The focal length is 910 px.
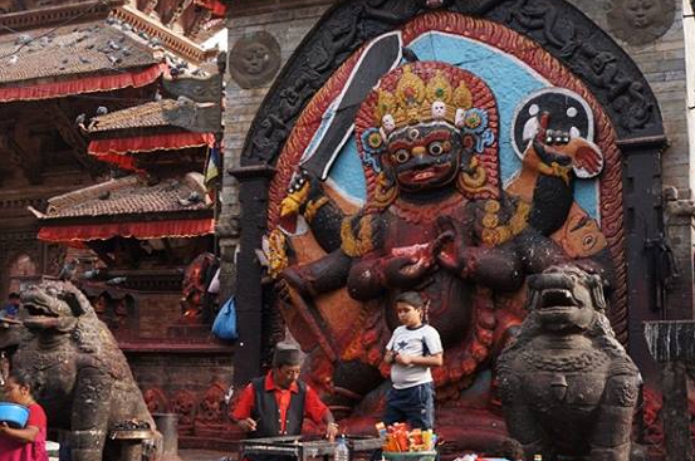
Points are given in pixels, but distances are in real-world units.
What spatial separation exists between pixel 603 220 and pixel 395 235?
2236 millimetres

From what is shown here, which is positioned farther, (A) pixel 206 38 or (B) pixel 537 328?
(A) pixel 206 38

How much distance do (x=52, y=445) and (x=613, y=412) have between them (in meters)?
4.61

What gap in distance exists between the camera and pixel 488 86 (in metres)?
10.1

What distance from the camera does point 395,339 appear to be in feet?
23.1

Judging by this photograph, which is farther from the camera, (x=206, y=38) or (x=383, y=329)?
(x=206, y=38)

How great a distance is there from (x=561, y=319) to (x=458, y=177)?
3.45 m

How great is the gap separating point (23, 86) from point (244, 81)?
957 cm

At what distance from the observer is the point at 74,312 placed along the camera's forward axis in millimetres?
8878

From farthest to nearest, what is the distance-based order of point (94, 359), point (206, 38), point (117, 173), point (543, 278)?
1. point (206, 38)
2. point (117, 173)
3. point (94, 359)
4. point (543, 278)

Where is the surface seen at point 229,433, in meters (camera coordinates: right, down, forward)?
(-1.44, 2.49, 11.10)

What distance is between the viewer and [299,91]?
440 inches

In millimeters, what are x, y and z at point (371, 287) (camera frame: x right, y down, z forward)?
(259, 612, 9839)

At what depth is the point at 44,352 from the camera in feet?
28.0

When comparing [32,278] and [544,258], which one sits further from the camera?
[32,278]

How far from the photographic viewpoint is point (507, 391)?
6.95 m

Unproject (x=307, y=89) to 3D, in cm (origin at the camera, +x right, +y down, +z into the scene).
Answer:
(-49, -172, 1117)

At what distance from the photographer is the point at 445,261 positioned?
9575mm

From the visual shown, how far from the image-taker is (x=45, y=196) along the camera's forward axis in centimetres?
2062

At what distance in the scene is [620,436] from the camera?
660 cm

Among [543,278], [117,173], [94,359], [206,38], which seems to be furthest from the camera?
[206,38]

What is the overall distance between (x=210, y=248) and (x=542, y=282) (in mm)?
8311

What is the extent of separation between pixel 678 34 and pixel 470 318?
3625 mm
